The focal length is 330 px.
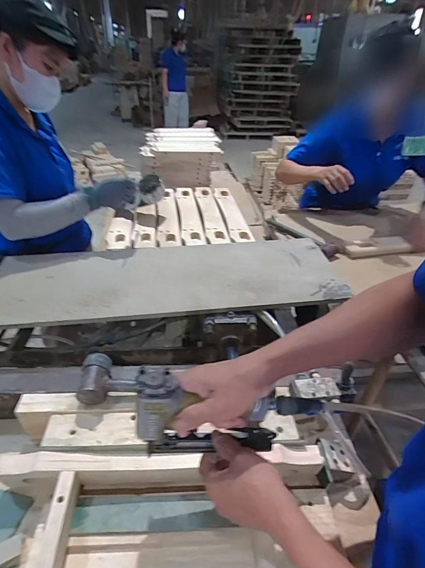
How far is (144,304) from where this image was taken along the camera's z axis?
704mm

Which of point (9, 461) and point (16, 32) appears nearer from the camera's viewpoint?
point (9, 461)

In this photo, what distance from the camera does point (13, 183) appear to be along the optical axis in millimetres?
820

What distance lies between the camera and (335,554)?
309 mm

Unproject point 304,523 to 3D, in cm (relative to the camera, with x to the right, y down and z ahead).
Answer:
(9.4, 24.4, 32.9)

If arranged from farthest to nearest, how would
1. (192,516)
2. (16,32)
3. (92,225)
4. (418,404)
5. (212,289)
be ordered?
(92,225) > (418,404) > (16,32) > (212,289) > (192,516)

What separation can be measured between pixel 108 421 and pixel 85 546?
0.536ft

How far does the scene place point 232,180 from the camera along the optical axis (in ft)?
7.32

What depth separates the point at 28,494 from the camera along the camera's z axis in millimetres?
494

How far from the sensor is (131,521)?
44.5 centimetres

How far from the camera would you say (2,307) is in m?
0.69

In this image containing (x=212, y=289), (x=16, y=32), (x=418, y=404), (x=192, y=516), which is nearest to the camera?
(x=192, y=516)

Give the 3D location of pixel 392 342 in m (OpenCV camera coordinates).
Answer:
(0.220, 0.072, 0.411)

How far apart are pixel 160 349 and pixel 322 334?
16.73 inches

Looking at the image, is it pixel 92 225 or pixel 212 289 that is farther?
pixel 92 225

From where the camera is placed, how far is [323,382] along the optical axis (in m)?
0.56

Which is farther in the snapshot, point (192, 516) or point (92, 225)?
point (92, 225)

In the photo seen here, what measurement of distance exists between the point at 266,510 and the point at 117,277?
0.59 meters

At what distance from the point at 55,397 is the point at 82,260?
398 millimetres

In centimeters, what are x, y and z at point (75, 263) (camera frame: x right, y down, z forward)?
(-34.8, -5.3, 83.7)

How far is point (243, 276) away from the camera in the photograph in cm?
80.3

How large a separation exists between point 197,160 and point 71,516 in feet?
4.34

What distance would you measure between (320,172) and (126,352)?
888mm
